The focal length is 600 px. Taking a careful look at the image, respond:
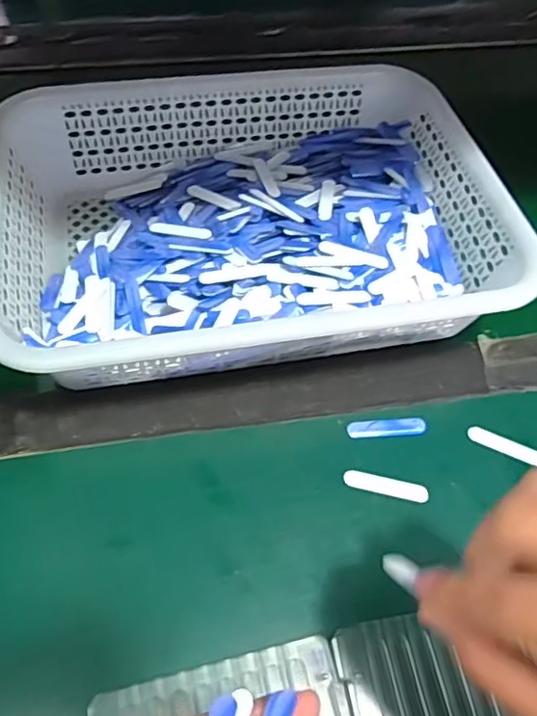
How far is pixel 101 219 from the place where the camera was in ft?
1.617

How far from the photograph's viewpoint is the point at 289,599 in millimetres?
339

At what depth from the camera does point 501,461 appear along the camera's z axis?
39.8 cm

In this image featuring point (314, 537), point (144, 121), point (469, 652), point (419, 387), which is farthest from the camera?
point (144, 121)

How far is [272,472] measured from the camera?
0.378 m

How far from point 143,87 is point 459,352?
32.3 cm

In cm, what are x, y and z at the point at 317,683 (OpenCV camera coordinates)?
(2.5, 16.6, 31.4)

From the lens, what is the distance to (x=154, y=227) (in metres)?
0.466

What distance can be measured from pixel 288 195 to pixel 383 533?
267 mm

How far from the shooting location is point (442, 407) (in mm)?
411

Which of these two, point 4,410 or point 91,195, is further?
point 91,195

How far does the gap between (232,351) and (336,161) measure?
0.223m

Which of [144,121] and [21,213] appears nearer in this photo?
[21,213]

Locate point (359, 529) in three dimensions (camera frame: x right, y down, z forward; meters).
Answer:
(0.055, 0.104, 0.370)

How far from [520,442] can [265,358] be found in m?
0.180

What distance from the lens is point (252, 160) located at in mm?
498

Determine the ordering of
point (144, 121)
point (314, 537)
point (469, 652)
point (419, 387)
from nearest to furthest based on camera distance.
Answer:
point (469, 652) < point (314, 537) < point (419, 387) < point (144, 121)

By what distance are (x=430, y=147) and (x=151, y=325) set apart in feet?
0.896

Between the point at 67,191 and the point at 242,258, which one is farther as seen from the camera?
the point at 67,191

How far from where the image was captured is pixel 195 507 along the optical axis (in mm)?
366

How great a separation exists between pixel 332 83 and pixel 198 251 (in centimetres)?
19.9

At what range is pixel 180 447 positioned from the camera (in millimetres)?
384

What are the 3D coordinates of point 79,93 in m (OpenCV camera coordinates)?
(-0.151, -0.211, 0.462)
